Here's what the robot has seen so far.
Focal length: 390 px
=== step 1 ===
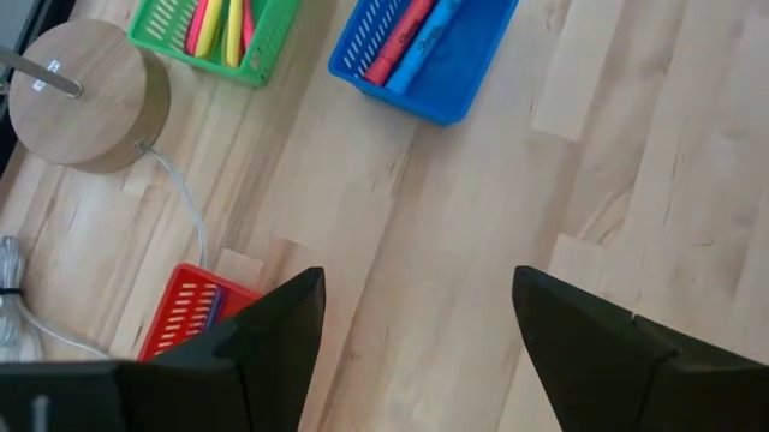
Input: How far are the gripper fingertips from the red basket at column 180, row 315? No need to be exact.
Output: approximately 11 inches
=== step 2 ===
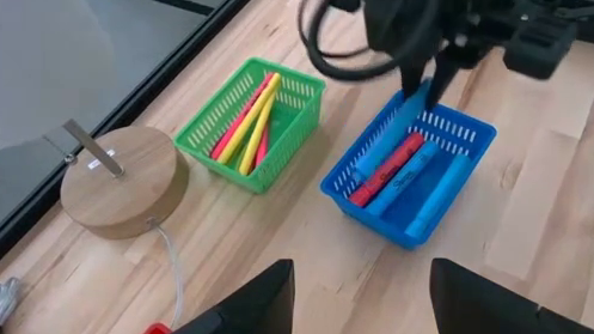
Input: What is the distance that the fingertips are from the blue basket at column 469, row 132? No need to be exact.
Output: approximately 13 inches
